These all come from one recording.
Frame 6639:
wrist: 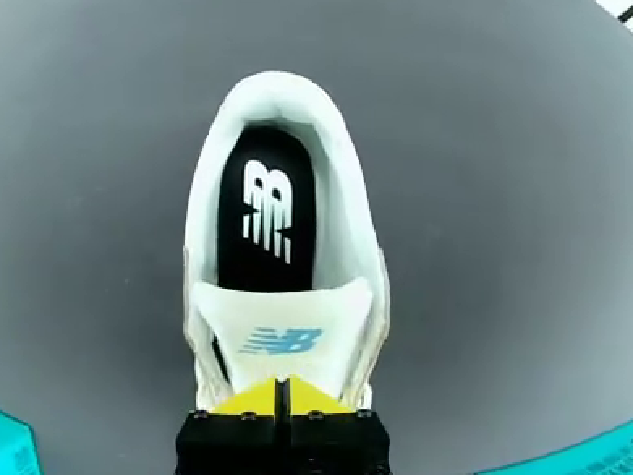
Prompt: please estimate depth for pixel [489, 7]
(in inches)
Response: Around 11.2 inches

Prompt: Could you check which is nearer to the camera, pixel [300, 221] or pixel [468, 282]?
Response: Pixel [300, 221]

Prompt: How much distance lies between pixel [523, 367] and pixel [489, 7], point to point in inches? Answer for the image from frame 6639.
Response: Around 14.6 inches

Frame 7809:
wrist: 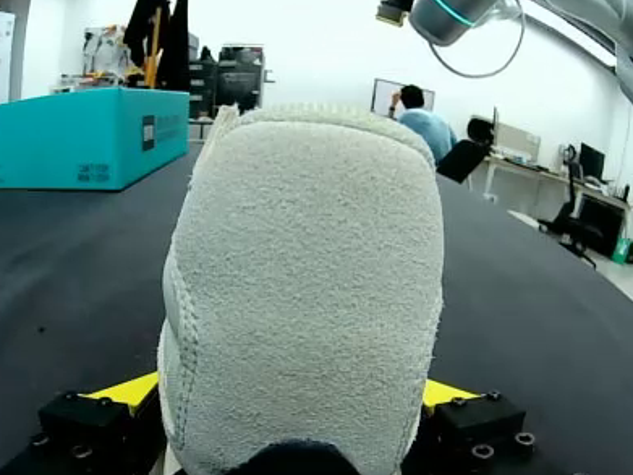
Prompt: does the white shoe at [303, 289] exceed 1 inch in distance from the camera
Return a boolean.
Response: True

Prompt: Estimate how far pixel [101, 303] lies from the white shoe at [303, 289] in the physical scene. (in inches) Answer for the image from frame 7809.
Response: Around 7.2 inches

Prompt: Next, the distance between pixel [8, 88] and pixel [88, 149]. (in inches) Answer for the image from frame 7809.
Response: Around 128.1 inches

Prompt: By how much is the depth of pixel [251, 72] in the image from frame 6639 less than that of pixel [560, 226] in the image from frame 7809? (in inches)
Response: 96.6 inches

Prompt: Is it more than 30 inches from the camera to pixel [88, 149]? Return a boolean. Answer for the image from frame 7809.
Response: False

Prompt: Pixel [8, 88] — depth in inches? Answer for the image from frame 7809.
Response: Around 77.7 inches

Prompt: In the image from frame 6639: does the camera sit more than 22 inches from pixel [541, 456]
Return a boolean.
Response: False

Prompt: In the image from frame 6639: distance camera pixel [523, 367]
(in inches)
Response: Around 9.9 inches

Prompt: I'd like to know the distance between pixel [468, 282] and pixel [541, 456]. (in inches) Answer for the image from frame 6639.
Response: Around 9.0 inches

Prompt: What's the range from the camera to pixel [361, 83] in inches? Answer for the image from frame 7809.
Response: Around 116.6 inches

